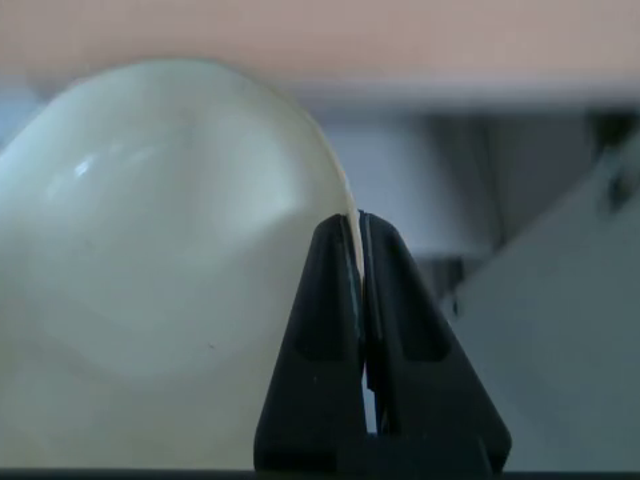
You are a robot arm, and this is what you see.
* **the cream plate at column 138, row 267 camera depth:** 16.4 centimetres.
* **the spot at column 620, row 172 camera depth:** 30.5 centimetres.
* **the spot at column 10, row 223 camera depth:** 16.0 centimetres.
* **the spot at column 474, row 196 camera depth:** 56.6 centimetres.
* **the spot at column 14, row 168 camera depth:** 15.9 centimetres.
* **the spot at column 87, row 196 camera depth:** 16.7 centimetres.
